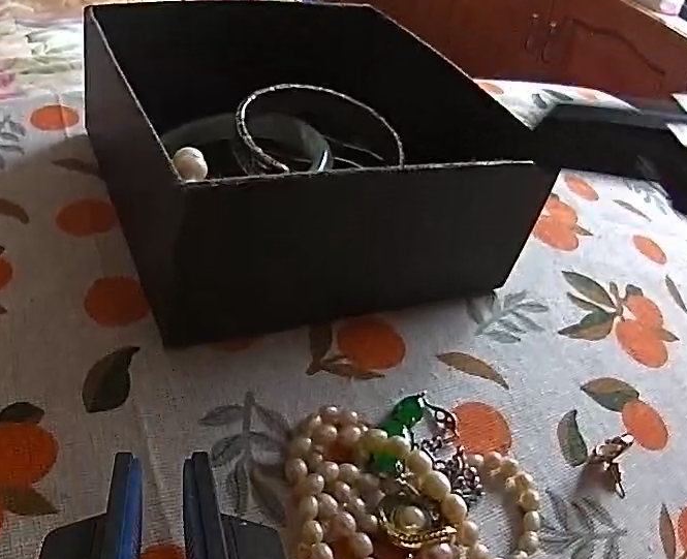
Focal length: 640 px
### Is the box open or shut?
Open at the top

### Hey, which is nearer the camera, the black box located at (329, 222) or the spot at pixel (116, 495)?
The spot at pixel (116, 495).

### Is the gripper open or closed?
The gripper is open.

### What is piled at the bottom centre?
Pearl bead jewellery

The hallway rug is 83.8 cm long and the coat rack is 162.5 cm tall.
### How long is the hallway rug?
The hallway rug is 83.8 cm long.

